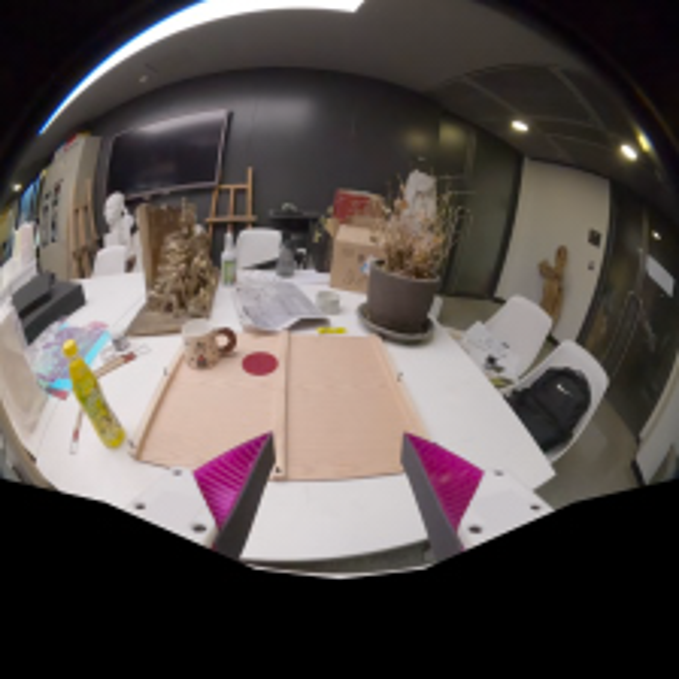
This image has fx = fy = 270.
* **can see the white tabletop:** yes
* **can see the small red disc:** yes
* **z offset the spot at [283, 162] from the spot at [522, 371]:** 94.7 cm
